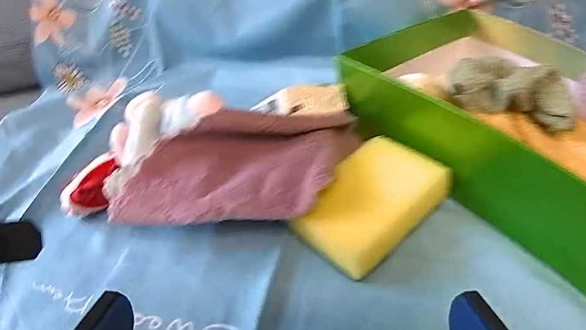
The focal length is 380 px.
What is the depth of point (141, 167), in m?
0.236
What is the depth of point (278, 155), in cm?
24.2
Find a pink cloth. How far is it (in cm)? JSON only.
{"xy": [226, 172], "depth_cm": 23.5}
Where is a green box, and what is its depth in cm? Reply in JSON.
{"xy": [510, 178], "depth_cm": 19.6}
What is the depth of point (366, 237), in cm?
20.5
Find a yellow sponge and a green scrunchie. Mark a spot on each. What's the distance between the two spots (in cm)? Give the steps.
Yellow sponge: pixel (371, 203), depth ≈ 22.0 cm
Green scrunchie: pixel (510, 88), depth ≈ 21.6 cm
Offset across the image ≈ 12.2 cm
Depth offset = 22.0 - 21.6 = 0.4 cm
Total distance = sqrt(offset across the image^2 + depth offset^2) = sqrt(12.2^2 + 0.4^2) = 12.2 cm
